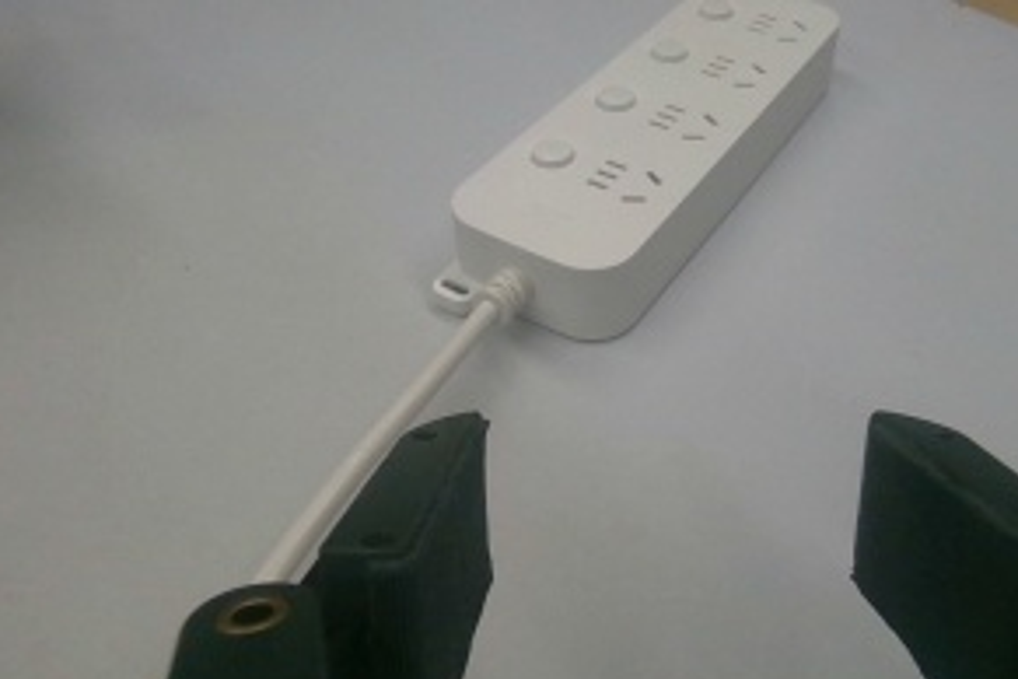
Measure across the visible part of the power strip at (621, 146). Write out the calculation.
Physical size ≈ 7.3 cm
Edge pixels: (567, 101), (715, 224)
Size in pixels = √((715 - 567)² + (224 - 101)²) = 192 px
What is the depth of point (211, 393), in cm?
23.7
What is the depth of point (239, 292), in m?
0.265
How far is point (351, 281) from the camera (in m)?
0.269
